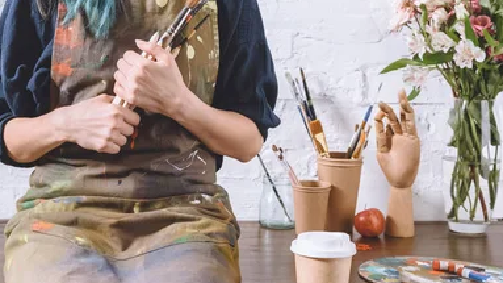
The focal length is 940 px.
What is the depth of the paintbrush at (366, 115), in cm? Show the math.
Edges: (381, 82), (347, 156)
Physical size across the view ~ 18.6 cm
Apparent size = sqrt((381 - 347)**2 + (156 - 82)**2) = 81 px
Depth = focal length * physical size / apparent size = 940 * 18.6 / 81 = 215.9 cm
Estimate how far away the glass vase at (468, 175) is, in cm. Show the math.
Edges: (471, 101), (471, 234)
Physical size across the view ~ 30.2 cm
Apparent size = 234 - 101 = 133 px
Depth = focal length * physical size / apparent size = 940 * 30.2 / 133 = 213.4 cm
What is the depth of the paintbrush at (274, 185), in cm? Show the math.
Edges: (257, 155), (292, 224)
Physical size across the view ~ 18.0 cm
Apparent size = sqrt((292 - 257)**2 + (224 - 155)**2) = 77 px
Depth = focal length * physical size / apparent size = 940 * 18.0 / 77 = 219.7 cm
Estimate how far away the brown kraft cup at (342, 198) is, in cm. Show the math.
Edges: (340, 151), (330, 231)
Physical size across the view ~ 18.0 cm
Apparent size = sqrt((340 - 330)**2 + (231 - 151)**2) = 81 px
Depth = focal length * physical size / apparent size = 940 * 18.0 / 81 = 208.9 cm
